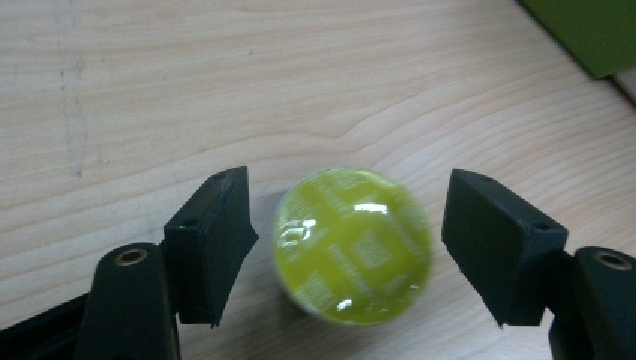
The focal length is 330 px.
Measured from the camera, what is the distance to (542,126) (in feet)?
0.61

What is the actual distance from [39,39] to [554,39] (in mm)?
321

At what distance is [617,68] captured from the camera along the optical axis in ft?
0.63

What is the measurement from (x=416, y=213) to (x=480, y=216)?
0.02 m

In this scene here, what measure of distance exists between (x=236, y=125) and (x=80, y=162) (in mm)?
72

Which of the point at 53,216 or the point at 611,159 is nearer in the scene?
the point at 53,216

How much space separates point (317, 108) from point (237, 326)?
0.367 ft

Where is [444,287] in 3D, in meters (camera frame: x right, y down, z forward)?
(0.054, 0.046, 0.138)

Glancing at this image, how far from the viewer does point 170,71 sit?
178 millimetres

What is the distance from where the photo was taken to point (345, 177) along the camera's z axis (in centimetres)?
9.2

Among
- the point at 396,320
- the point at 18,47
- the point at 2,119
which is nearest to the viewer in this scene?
the point at 396,320

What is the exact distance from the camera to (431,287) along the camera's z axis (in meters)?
0.14

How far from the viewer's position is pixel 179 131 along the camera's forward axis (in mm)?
161

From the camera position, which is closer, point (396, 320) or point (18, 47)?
point (396, 320)

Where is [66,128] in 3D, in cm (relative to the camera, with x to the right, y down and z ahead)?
(-12.1, -2.5, 15.6)

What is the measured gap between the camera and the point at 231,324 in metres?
0.12

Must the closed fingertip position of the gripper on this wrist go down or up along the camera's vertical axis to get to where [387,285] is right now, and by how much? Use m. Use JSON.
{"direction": "down", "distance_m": 0.019}

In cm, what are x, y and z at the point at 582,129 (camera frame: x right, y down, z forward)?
(15.4, -3.0, 18.8)

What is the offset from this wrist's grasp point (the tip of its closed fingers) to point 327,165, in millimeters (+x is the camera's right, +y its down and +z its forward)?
(-5, -15, 47)

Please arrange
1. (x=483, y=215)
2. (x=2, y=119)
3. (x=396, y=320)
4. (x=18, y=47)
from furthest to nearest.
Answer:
(x=18, y=47)
(x=2, y=119)
(x=396, y=320)
(x=483, y=215)

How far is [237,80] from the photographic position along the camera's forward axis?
179 millimetres

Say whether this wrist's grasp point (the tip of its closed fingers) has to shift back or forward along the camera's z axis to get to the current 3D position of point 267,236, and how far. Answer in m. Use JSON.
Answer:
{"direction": "forward", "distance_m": 0.025}

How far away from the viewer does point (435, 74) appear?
197 mm

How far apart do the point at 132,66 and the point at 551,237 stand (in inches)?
7.86

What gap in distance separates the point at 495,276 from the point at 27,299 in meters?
0.16

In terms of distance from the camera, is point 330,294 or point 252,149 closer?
point 330,294

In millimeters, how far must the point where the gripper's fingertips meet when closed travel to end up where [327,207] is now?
26
